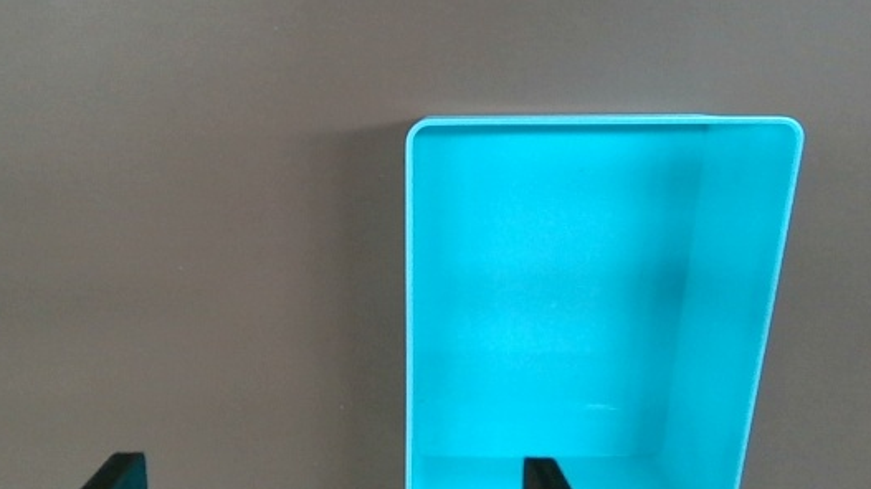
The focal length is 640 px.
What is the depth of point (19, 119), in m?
0.490
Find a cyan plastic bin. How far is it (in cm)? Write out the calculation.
Position in the image: (597, 253)
Edge pixels: (407, 332), (766, 332)
Size in the image = 766 - 407 = 359 px
Physical size ≈ 26.1 cm
Depth = focal length * physical size / size in the image = 640 * 26.1 / 359 = 46.5 cm
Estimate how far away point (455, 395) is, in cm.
54.9
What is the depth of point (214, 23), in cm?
47.0
